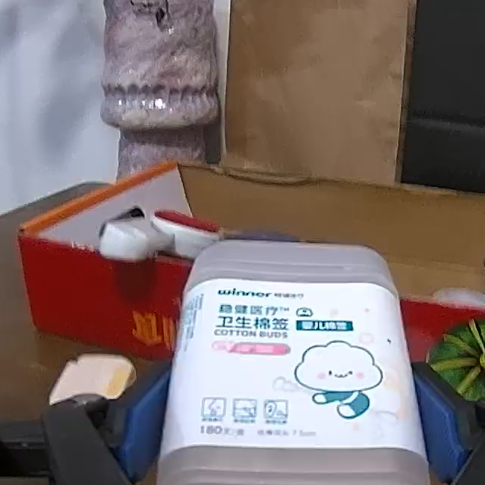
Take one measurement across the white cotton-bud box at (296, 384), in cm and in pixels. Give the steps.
True span: about 5.3 cm
Opposite edges: (170, 383), (413, 385)
Apparent span = sqrt((413 - 170)^2 + (385 - 383)^2) = 243 px
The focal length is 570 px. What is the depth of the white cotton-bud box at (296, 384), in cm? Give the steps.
Distance = focal length * true span / apparent span = 570 * 5.3 / 243 = 12.4 cm
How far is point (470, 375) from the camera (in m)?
0.271
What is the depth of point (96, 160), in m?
0.750
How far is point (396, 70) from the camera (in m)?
0.523
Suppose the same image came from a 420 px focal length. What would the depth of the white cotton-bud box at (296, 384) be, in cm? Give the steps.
Distance = focal length * true span / apparent span = 420 * 5.3 / 243 = 9.2 cm
